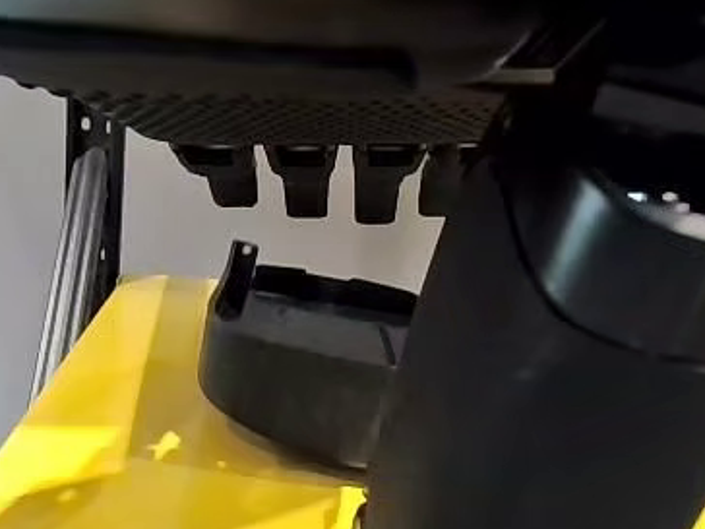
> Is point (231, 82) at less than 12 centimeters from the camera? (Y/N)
Y.
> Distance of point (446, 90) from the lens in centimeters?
About 7.1 centimeters.
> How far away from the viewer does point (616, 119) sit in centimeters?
About 5.8 centimeters.
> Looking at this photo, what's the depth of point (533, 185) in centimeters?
About 6.1 centimeters.
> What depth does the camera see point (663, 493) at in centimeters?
About 6.4 centimeters.
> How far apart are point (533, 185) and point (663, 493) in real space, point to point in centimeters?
About 3.6 centimeters.
